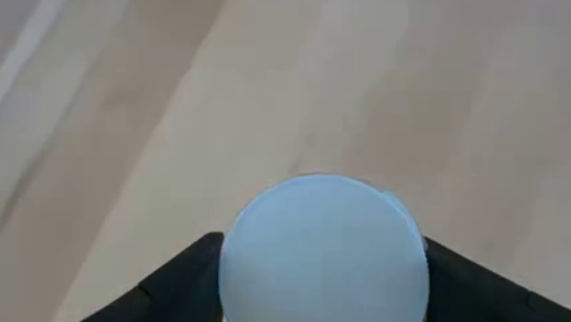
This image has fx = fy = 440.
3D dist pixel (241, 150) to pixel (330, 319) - 0.15 m
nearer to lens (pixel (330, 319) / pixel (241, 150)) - pixel (330, 319)
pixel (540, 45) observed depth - 0.23 m
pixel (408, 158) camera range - 0.22 m
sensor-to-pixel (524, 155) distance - 0.22 m
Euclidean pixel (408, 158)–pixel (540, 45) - 0.09 m
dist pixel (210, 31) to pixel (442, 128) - 0.13 m
